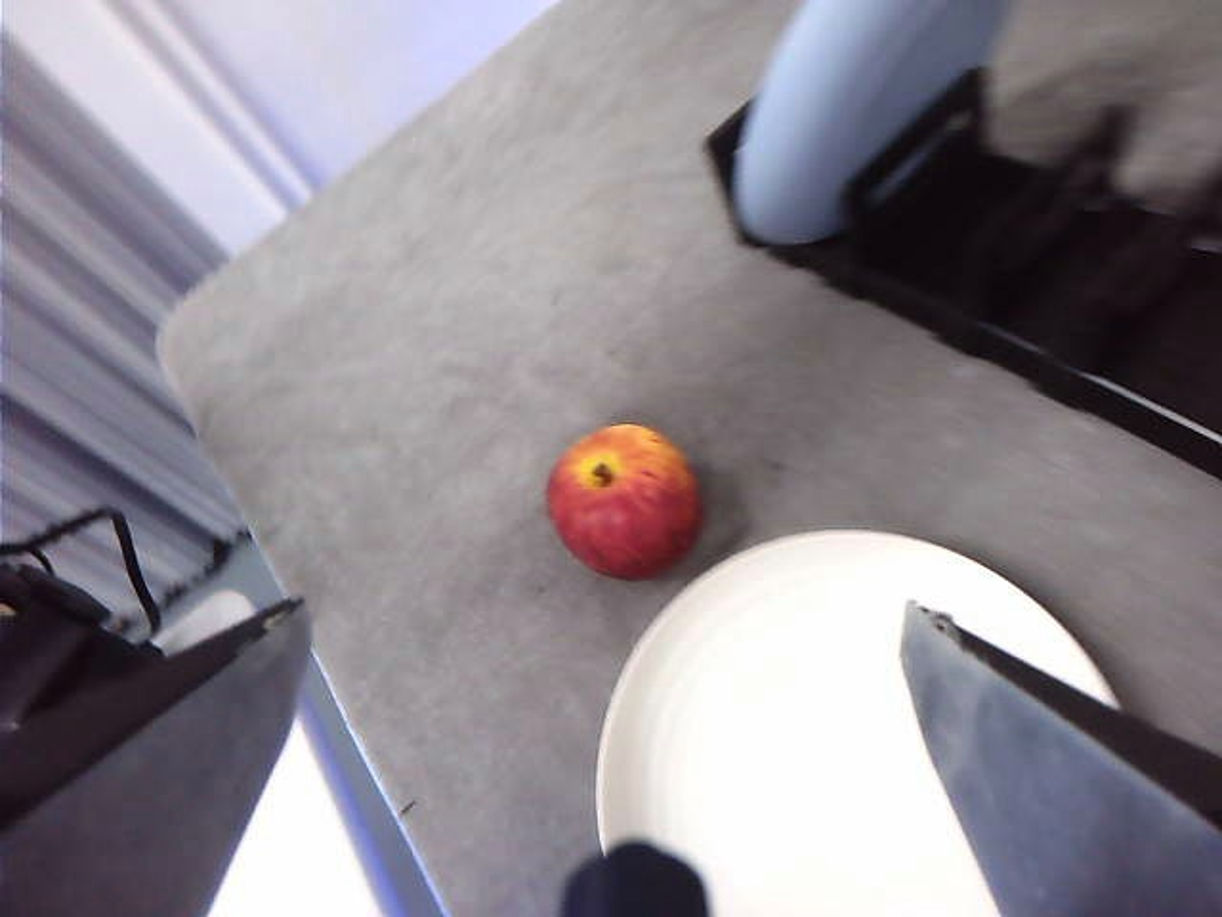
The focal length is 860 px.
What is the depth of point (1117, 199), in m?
0.445
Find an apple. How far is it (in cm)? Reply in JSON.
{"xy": [621, 486], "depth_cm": 39.7}
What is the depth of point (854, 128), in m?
0.395
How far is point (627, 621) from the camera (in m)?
0.429
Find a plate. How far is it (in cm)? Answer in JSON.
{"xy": [760, 753], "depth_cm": 36.7}
